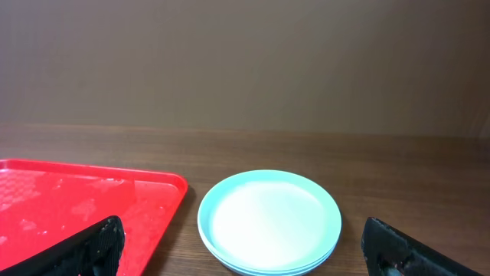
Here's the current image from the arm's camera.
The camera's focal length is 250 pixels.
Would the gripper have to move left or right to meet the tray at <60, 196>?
Left
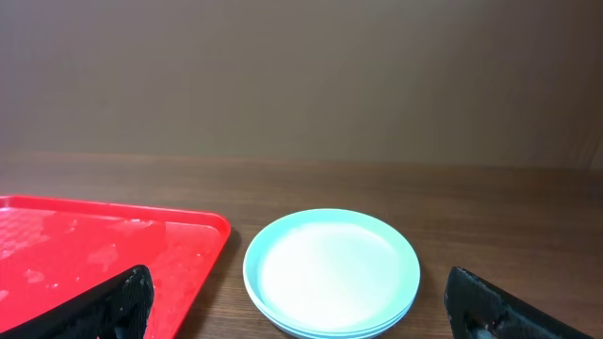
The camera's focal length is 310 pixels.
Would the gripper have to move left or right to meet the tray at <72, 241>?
Left
